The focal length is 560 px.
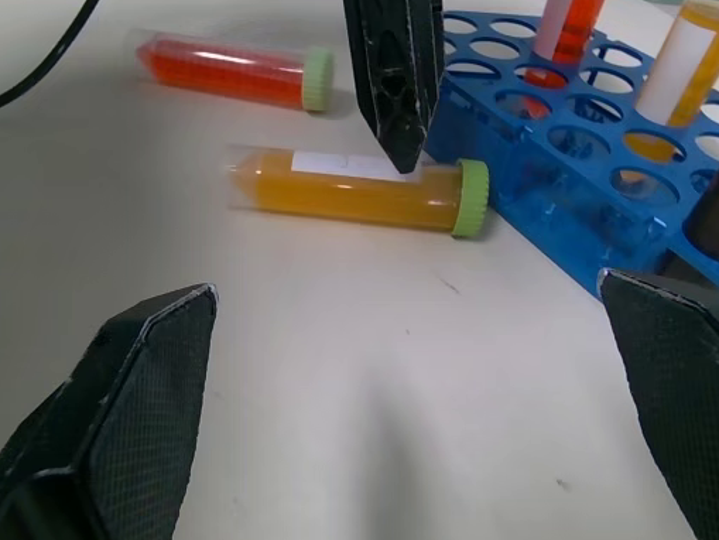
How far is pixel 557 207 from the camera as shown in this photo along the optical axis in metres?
0.244

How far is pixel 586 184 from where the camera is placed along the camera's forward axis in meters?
0.230

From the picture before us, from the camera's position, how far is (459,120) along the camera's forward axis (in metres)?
0.270

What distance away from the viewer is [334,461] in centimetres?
17.7

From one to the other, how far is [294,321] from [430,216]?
0.258 feet

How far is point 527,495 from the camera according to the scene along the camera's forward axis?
6.94 inches

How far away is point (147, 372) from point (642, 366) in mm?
73

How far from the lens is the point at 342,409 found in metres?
0.190

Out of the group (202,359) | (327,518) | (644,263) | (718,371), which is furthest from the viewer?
(644,263)

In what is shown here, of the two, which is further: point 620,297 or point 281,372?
point 281,372

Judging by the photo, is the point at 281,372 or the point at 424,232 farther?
the point at 424,232

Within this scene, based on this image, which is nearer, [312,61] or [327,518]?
[327,518]

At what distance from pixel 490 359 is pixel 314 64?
0.619ft

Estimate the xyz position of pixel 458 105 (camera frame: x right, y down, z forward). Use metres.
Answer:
(0.047, -0.078, 0.266)

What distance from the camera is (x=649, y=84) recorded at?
10.34 inches

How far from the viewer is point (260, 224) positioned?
24.9 centimetres

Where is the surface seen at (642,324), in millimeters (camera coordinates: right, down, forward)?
(44, 9, 88)

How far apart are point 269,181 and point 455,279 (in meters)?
0.090

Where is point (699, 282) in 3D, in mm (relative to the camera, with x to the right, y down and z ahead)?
(130, 5, 215)

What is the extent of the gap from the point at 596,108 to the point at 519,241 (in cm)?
8.3

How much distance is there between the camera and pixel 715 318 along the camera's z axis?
72 millimetres

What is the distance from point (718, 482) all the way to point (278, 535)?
0.122 metres

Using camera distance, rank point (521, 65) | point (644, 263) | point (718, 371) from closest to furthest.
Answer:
1. point (718, 371)
2. point (644, 263)
3. point (521, 65)
